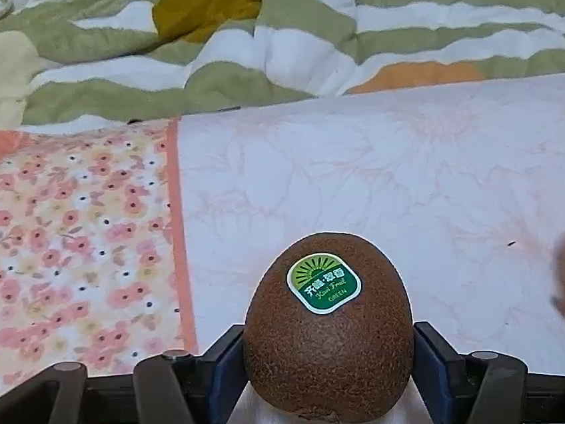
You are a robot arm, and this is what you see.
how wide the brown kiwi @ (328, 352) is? about 0.049 m
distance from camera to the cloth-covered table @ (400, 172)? about 0.254 m
